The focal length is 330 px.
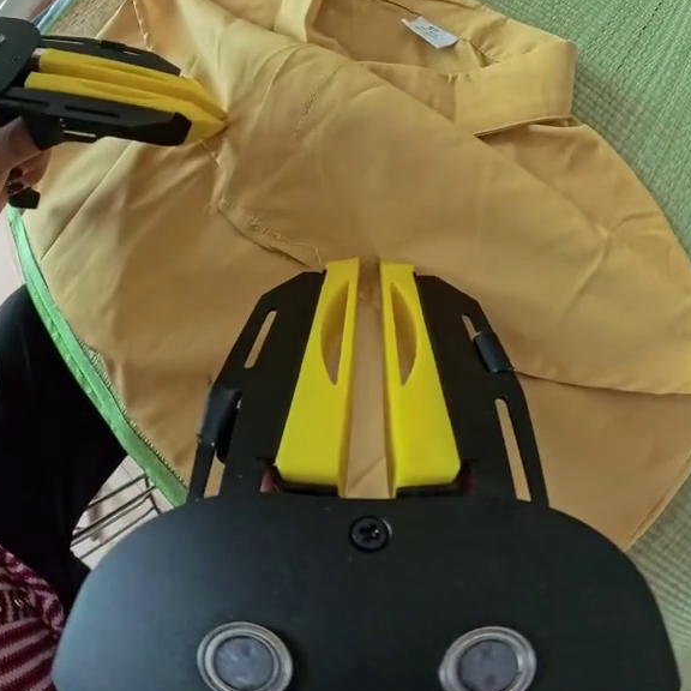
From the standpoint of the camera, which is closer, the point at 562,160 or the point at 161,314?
the point at 562,160

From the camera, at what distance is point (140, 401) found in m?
0.211

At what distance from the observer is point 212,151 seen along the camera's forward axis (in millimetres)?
207

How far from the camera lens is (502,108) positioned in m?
0.158

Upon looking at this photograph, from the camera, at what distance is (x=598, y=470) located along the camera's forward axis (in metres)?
0.177

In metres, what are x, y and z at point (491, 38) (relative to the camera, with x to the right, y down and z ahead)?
(0.104, -0.212, 0.155)

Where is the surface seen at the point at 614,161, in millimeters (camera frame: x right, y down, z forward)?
(178, -111, 150)

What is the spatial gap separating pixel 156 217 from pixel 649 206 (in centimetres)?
35.1

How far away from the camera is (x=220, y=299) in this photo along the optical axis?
0.208 metres

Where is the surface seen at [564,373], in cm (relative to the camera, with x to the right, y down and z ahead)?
(12.7, 2.2, 17.1)

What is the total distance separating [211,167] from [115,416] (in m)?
0.212

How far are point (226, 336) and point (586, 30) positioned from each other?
0.386 m

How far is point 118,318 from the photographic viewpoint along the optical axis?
20.5 cm

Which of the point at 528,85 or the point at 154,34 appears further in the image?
the point at 154,34

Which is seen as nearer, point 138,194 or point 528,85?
point 528,85

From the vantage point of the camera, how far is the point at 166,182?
210 millimetres

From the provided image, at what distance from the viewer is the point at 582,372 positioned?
0.168 m

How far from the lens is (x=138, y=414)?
213 mm

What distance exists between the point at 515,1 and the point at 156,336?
399 millimetres

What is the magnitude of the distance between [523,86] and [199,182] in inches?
9.30

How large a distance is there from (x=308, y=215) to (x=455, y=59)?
5.99 inches
